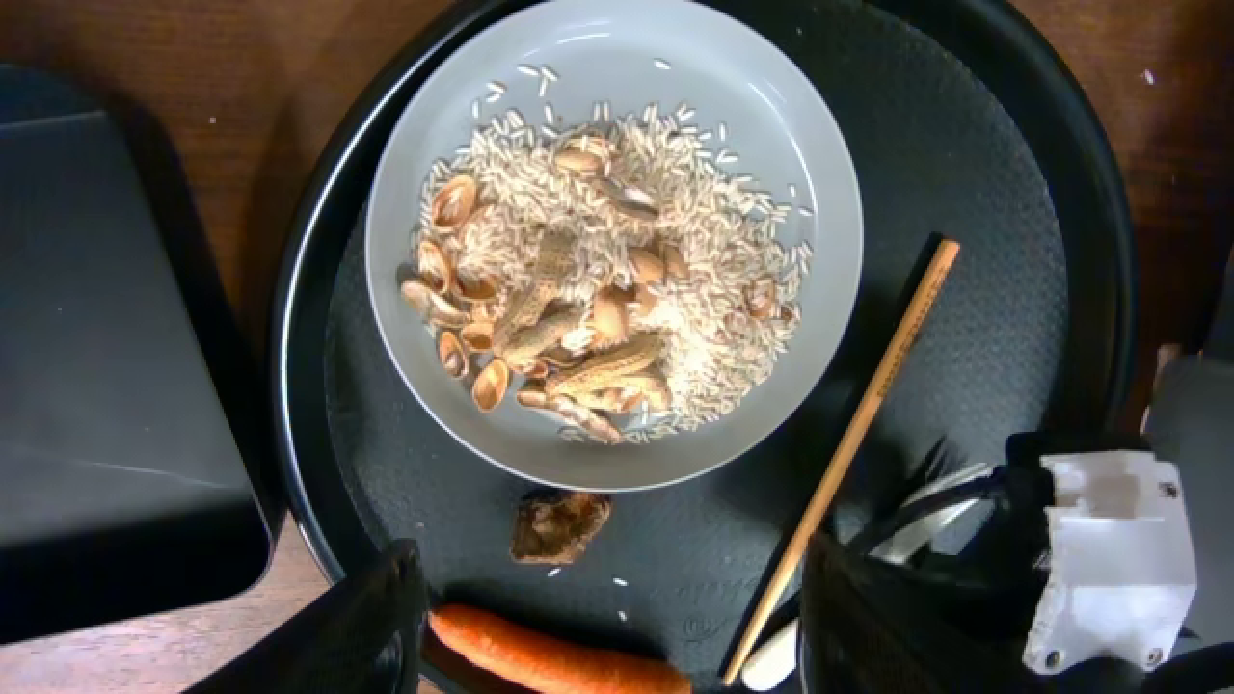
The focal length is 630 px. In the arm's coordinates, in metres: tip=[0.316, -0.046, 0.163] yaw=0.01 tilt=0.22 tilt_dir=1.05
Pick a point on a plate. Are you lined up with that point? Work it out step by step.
Plate: at (606, 45)
Spot straight below the gripper: (571, 334)
Error right in the image: about 0.013 m
Error up in the image: about 0.104 m
Image right, in the arm's axes = (cos(yaw), sin(yaw)) = (cos(0.01), sin(0.01)) = (1.000, 0.010)
Image up, in the arm's axes = (-sin(yaw), cos(yaw)) = (-0.010, 1.000)
Move = error right * image right + error up * image up = 0.013 * (1.000, 0.010) + 0.104 * (-0.010, 1.000) = (0.012, 0.104) m
Target = tip + move = (0.316, -0.046) + (0.012, 0.104) = (0.328, 0.058) m
Length of the move = sqrt(0.012^2 + 0.104^2) = 0.105 m
Lined up (within 0.02 m)? 0.105 >= 0.02, so no
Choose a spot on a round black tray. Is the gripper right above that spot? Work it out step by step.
Round black tray: at (974, 135)
Spot straight below the gripper: (571, 334)
Error right in the image: about 0.168 m
Error up in the image: about 0.076 m
Image right, in the arm's axes = (cos(yaw), sin(yaw)) = (cos(0.01), sin(0.01)) = (1.000, 0.010)
Image up, in the arm's axes = (-sin(yaw), cos(yaw)) = (-0.010, 1.000)
Move = error right * image right + error up * image up = 0.168 * (1.000, 0.010) + 0.076 * (-0.010, 1.000) = (0.167, 0.078) m
Target = tip + move = (0.316, -0.046) + (0.167, 0.078) = (0.483, 0.032) m
Length of the move = sqrt(0.167^2 + 0.078^2) = 0.184 m
Lined up (within 0.02 m)? 0.184 >= 0.02, so no
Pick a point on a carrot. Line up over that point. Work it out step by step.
Carrot: at (554, 666)
Spot straight below the gripper: (571, 334)
Error right in the image: about -0.010 m
Error up in the image: about -0.159 m
Image right, in the arm's axes = (cos(yaw), sin(yaw)) = (cos(0.01), sin(0.01)) = (1.000, 0.010)
Image up, in the arm's axes = (-sin(yaw), cos(yaw)) = (-0.010, 1.000)
Move = error right * image right + error up * image up = -0.010 * (1.000, 0.010) + (-0.159) * (-0.010, 1.000) = (-0.008, -0.159) m
Target = tip + move = (0.316, -0.046) + (-0.008, -0.159) = (0.308, -0.205) m
Length of the move = sqrt((-0.008)^2 + (-0.159)^2) = 0.159 m
Lined up already (within 0.02 m)? 0.159 >= 0.02, so no
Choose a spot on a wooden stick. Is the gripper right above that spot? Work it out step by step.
Wooden stick: at (949, 249)
Spot straight below the gripper: (571, 334)
Error right in the image: about 0.162 m
Error up in the image: about 0.030 m
Image right, in the arm's axes = (cos(yaw), sin(yaw)) = (cos(0.01), sin(0.01)) = (1.000, 0.010)
Image up, in the arm's axes = (-sin(yaw), cos(yaw)) = (-0.010, 1.000)
Move = error right * image right + error up * image up = 0.162 * (1.000, 0.010) + 0.030 * (-0.010, 1.000) = (0.162, 0.032) m
Target = tip + move = (0.316, -0.046) + (0.162, 0.032) = (0.478, -0.014) m
Length of the move = sqrt(0.162^2 + 0.032^2) = 0.165 m
Lined up (within 0.02 m)? 0.165 >= 0.02, so no
